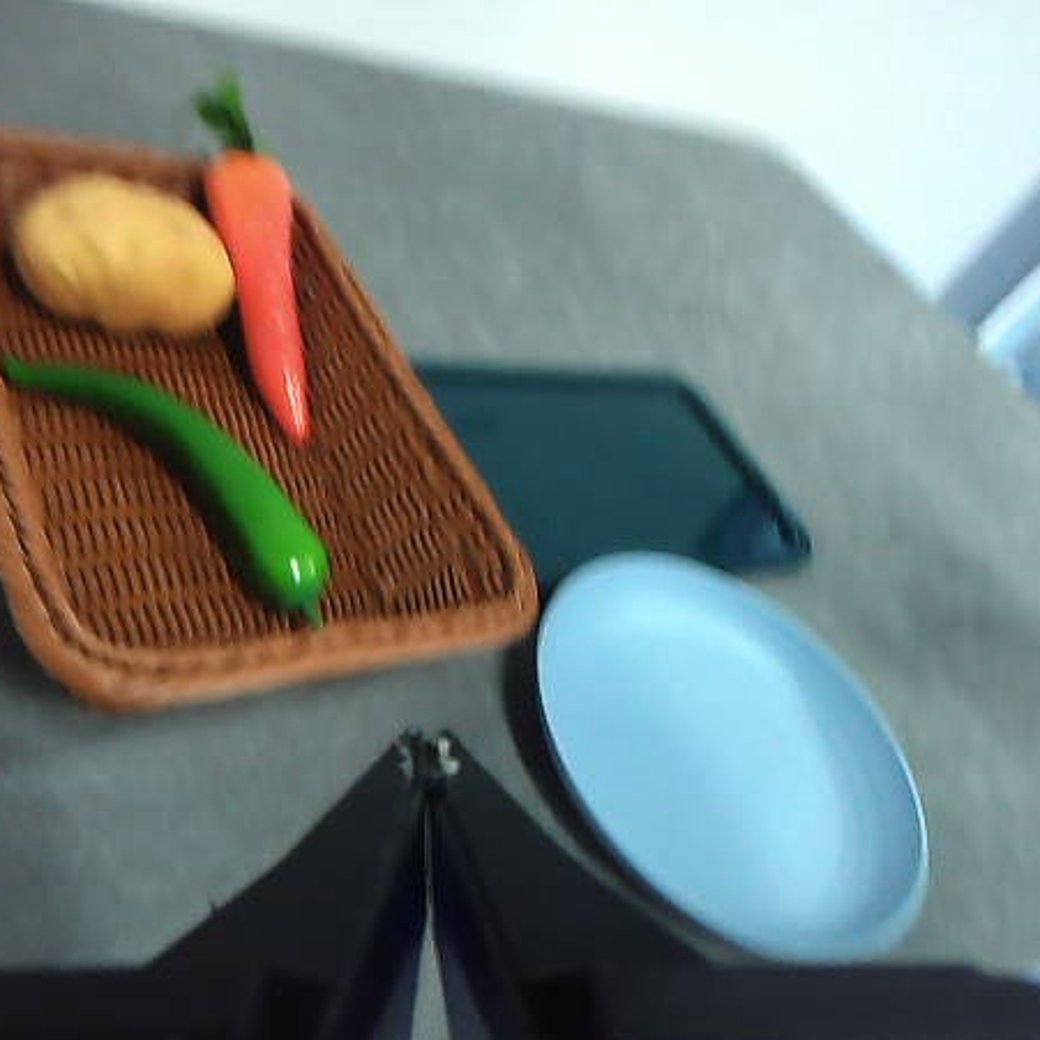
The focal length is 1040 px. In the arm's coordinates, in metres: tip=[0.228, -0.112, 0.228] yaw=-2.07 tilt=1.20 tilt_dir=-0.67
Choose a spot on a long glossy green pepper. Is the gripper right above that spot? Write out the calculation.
Long glossy green pepper: pixel (234, 485)
Where the gripper would land: below the image
Offset right in the image: about -0.011 m
Offset up in the image: about 0.231 m
Image right, in the arm's axes = (cos(yaw), sin(yaw)) = (cos(-2.07), sin(-2.07)) = (-0.479, -0.878)
Image up, in the arm's axes = (-sin(yaw), cos(yaw)) = (0.878, -0.479)
Move = offset right * image right + offset up * image up = -0.011 * (-0.479, -0.878) + 0.231 * (0.878, -0.479) = (0.208, -0.101) m
Goal = tip + move = (0.228, -0.112) + (0.208, -0.101) = (0.436, -0.213) m
Length of the move = sqrt(0.208^2 + (-0.101)^2) = 0.231 m
Lined up (within 0.02 m)? 0.231 >= 0.02, so no
